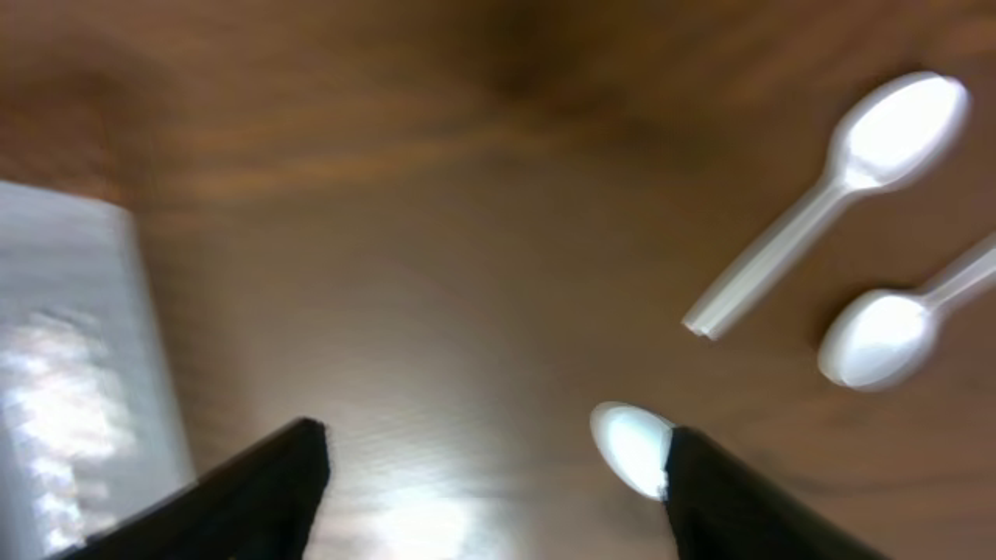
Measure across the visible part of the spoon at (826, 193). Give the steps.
Physical size ≈ 18.0 cm
Edge pixels: (683, 321), (955, 79)
Apparent size = √((955 - 683)² + (321 - 79)²) = 364 px
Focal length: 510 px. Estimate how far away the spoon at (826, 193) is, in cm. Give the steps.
Distance from the camera = focal length · physical size / apparent size = 510 · 18.0 / 364 = 25.2 cm
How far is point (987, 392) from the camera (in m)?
0.27
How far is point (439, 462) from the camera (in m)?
0.27
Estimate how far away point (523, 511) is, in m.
0.27
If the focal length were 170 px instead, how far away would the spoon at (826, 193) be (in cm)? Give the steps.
Distance from the camera = focal length · physical size / apparent size = 170 · 18.0 / 364 = 8.4 cm
